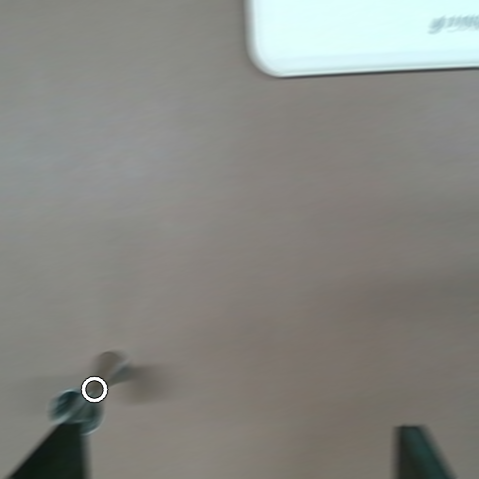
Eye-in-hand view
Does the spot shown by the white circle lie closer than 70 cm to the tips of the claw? Yep.
